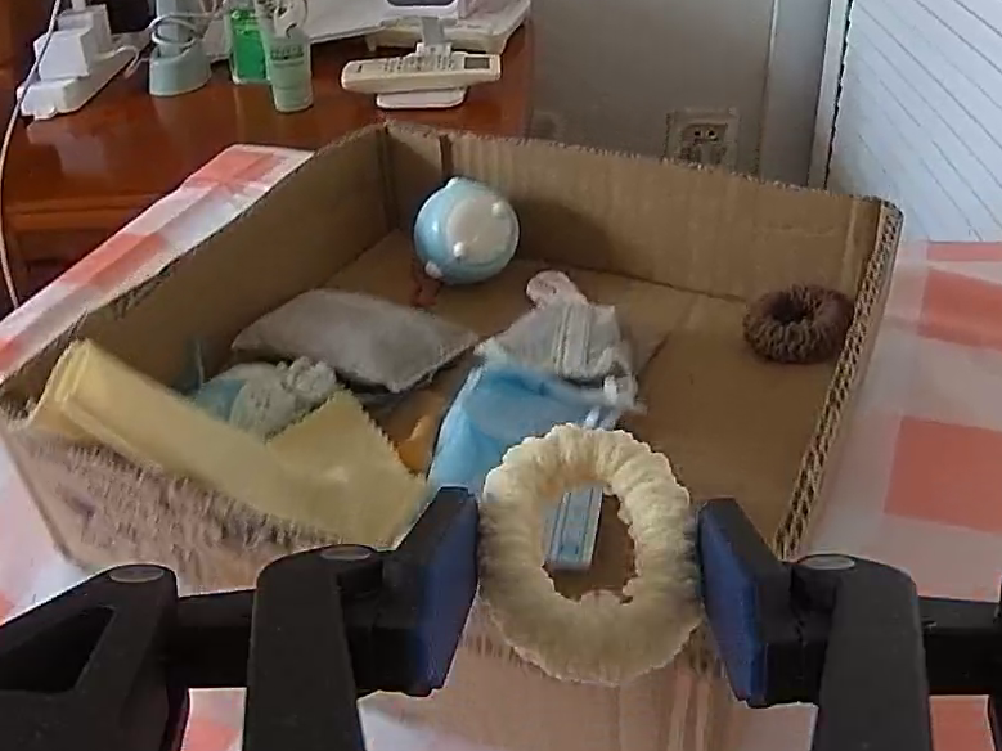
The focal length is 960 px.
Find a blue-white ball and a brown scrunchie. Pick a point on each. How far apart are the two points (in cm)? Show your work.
Blue-white ball: pixel (466, 230), depth ~ 40.8 cm
Brown scrunchie: pixel (798, 323), depth ~ 40.5 cm
Gap across the image ~ 14.7 cm
Depth gap = 40.8 - 40.5 = 0.3 cm
Straight-line distance = sqrt(gap across the image**2 + depth gap**2) = sqrt(14.7**2 + 0.3**2) = 14.7 cm
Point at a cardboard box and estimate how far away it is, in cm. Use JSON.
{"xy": [840, 386], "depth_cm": 27.9}
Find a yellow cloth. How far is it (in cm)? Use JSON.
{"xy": [238, 443], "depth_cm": 26.5}
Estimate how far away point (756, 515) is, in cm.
31.4
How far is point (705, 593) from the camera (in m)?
0.136
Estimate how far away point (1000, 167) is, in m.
0.636
